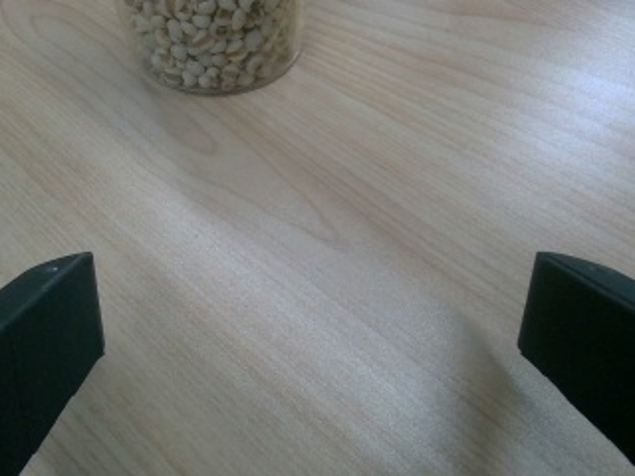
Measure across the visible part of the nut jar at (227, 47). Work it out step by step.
True size ≈ 6.1 cm
Edges: (139, 47), (298, 47)
Size in pixels = 298 - 139 = 159 px
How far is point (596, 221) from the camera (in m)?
0.138
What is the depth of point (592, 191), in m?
0.144
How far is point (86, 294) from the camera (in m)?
0.085
